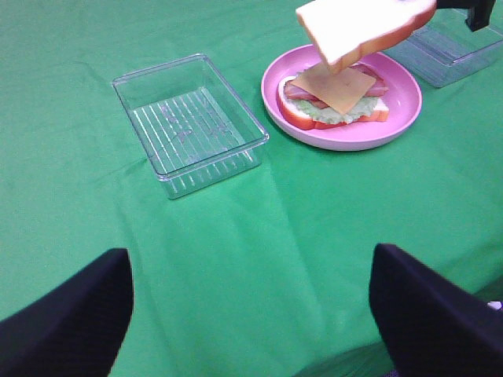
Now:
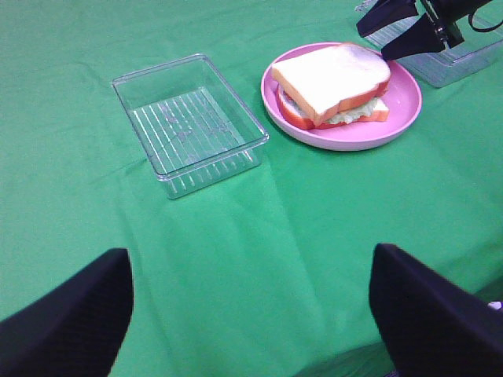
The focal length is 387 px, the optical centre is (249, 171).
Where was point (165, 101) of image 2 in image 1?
[165, 101]
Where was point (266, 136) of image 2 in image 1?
[266, 136]
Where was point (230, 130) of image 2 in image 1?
[230, 130]
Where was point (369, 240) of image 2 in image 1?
[370, 240]
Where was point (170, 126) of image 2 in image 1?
[171, 126]
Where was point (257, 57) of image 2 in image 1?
[257, 57]
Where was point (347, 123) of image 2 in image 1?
[347, 123]
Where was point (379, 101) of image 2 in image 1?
[379, 101]
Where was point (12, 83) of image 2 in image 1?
[12, 83]
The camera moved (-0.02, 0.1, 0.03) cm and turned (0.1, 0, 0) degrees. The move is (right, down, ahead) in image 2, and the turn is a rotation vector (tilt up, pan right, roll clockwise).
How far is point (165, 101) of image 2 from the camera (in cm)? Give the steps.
Match in image 1: (165, 101)
Lens distortion: small
With the camera's turn undone = (165, 101) rotated by (-0.1, 0, 0) degrees = (165, 102)
Shift in y = 102 - 101 = 1 px, too small to triangulate
Depth ≈ 55.0 cm
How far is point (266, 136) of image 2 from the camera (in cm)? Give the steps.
Match in image 1: (266, 136)
Lens distortion: small
With the camera's turn undone = (266, 136) rotated by (-0.1, 0, 0) degrees = (266, 137)
Shift in y = 137 - 136 = 1 px, too small to triangulate
Depth ≈ 43.7 cm
